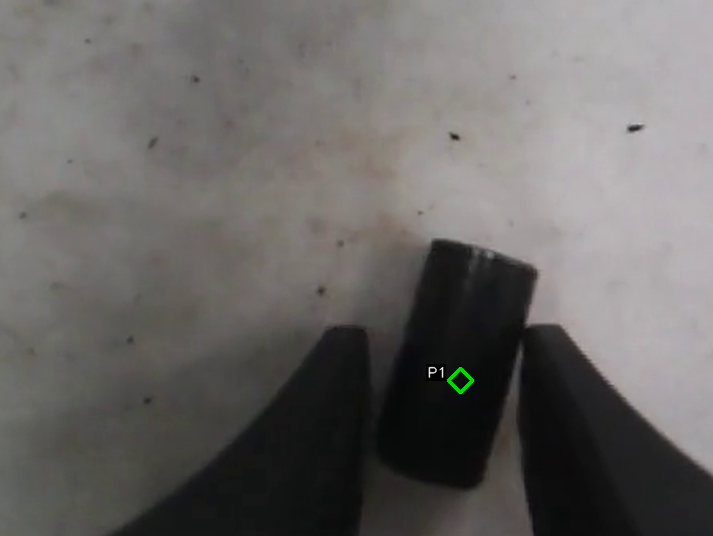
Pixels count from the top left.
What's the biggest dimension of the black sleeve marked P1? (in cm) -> approximately 3.4 cm
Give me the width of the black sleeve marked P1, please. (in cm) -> approximately 1.7 cm
